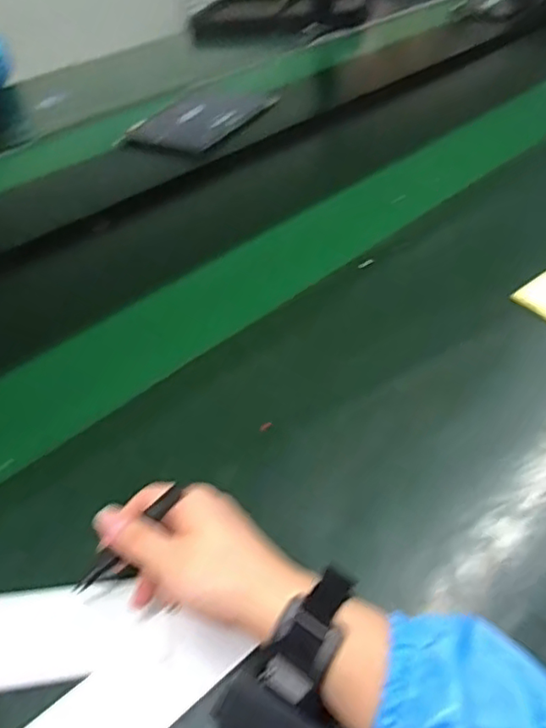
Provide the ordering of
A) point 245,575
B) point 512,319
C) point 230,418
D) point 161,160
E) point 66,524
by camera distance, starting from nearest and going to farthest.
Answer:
point 245,575 → point 66,524 → point 230,418 → point 512,319 → point 161,160

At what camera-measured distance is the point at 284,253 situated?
71.6 centimetres

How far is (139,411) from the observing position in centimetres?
55.3

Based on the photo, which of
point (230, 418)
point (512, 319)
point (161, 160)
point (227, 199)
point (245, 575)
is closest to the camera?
point (245, 575)

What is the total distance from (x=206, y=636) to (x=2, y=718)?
12.8 cm

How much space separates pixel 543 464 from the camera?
52.4 centimetres

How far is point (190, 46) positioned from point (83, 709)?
4.949ft

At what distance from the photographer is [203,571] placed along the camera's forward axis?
1.222ft

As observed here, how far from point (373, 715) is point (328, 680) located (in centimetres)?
2.8

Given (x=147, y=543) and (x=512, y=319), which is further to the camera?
(x=512, y=319)

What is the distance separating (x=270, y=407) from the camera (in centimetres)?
55.2

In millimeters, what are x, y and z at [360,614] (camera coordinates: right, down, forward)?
(51, 142, 360)

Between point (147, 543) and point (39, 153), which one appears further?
point (39, 153)

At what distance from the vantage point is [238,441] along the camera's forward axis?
0.529 metres

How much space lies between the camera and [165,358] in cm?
60.0

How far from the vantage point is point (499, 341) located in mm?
586

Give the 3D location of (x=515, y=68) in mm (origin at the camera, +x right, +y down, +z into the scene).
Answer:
(501, -611, 1180)

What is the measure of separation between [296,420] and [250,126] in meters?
0.663

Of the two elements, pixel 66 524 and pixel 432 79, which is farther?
pixel 432 79

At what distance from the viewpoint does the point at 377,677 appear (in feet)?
1.113

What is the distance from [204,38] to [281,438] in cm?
133.2

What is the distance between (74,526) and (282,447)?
0.172 meters

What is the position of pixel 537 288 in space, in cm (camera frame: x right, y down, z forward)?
(28.4, -8.2, 63.2)
